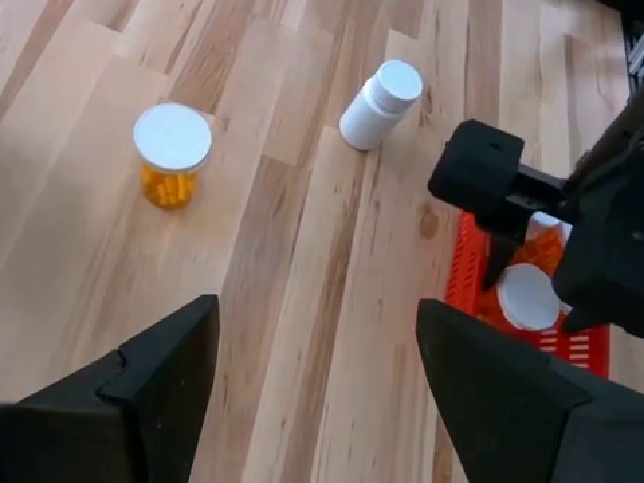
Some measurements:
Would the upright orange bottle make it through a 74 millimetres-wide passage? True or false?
True
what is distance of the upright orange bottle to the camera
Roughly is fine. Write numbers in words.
Two hundred fifty-two millimetres
